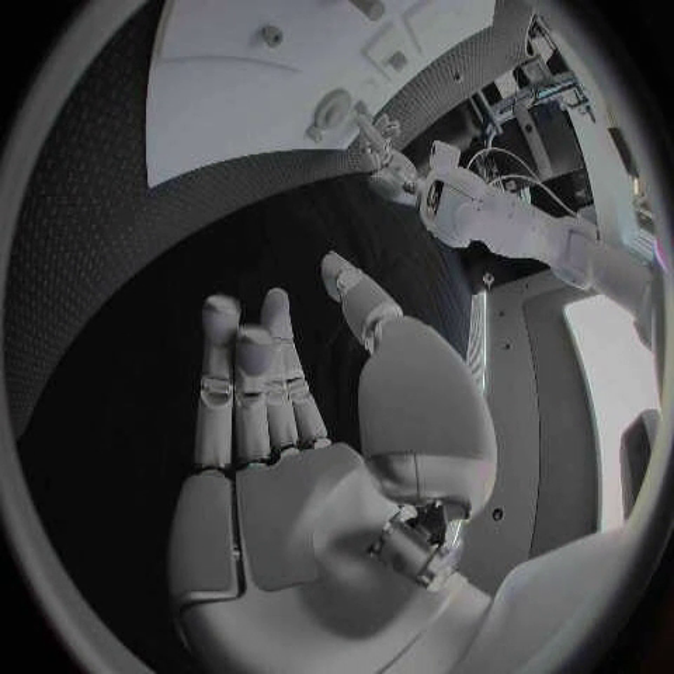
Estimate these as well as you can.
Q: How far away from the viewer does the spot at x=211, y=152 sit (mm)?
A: 144 mm.
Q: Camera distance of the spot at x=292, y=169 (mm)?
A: 303 mm.
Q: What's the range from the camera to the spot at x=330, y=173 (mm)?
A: 435 mm.
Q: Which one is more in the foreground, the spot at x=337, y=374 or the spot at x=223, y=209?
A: The spot at x=223, y=209.
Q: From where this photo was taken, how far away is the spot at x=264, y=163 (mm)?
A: 234 mm.
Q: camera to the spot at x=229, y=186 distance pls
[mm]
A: 219 mm.
